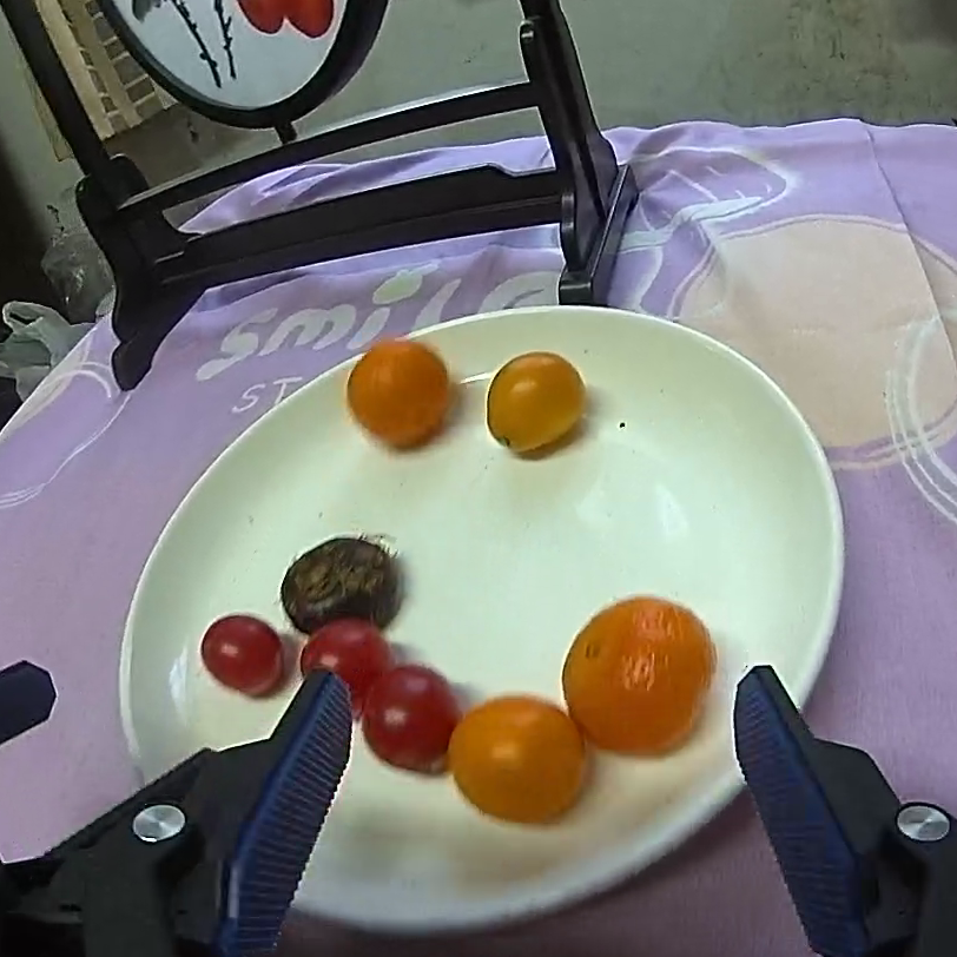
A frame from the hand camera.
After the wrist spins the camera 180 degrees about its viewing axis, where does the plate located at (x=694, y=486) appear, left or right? left
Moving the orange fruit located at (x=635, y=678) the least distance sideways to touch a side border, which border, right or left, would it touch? right
